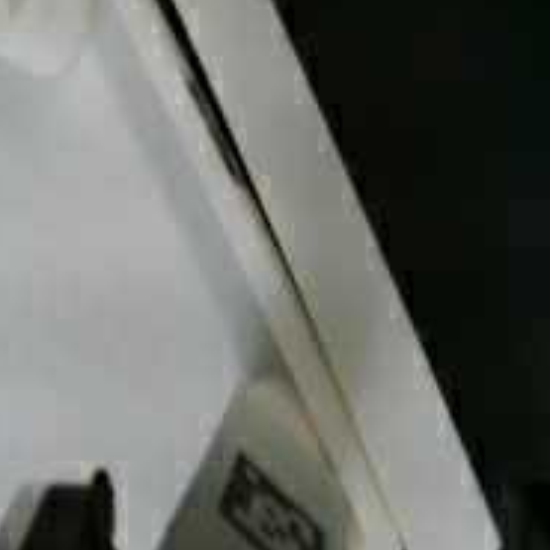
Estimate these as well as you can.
- What's the depth to the spot at pixel (185,60)?
(A) 0.13 m (B) 0.07 m
- (A)
- Is the spot at pixel (150,147) out past 0.071 m from the camera?
(A) Yes (B) No
- (A)
- The spot at pixel (55,55) — depth?
(A) 0.07 m (B) 0.03 m (C) 0.30 m (D) 0.14 m
- (D)
- Of the spot at pixel (331,147) and the spot at pixel (31,114), which one is farther from the camera?
(A) the spot at pixel (31,114) (B) the spot at pixel (331,147)
- (A)
